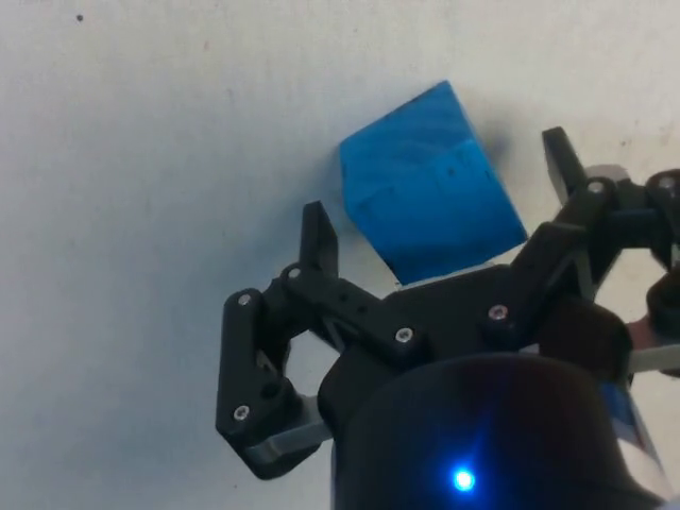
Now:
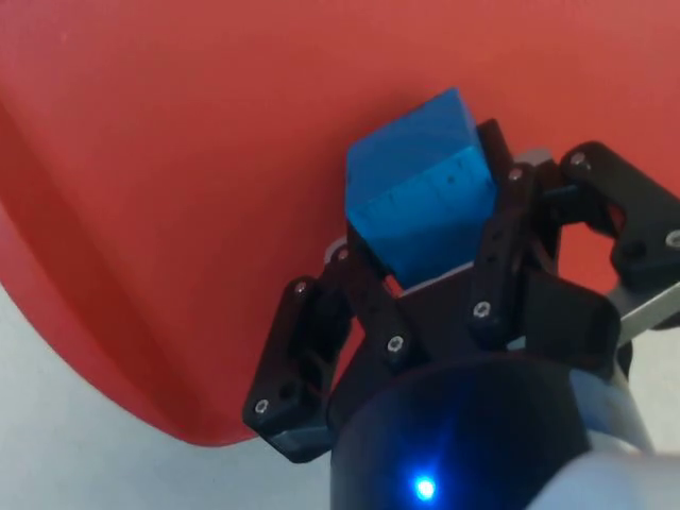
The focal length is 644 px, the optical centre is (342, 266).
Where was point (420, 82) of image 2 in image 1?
out of view
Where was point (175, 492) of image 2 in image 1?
out of view
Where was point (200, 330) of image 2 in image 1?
out of view
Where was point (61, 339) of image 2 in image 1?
out of view
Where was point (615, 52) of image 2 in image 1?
out of view
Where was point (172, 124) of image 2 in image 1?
out of view
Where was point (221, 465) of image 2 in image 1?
out of view
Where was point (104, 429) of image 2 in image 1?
out of view
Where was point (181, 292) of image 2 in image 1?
out of view
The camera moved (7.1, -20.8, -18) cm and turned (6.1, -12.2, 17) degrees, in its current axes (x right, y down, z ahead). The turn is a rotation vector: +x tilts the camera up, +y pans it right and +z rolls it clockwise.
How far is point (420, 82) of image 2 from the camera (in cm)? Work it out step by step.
Match in image 1: out of view, so can't triangulate
Depth: about 28.3 cm
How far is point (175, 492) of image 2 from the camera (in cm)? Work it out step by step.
Match in image 1: out of view, so can't triangulate
Depth: about 41.4 cm
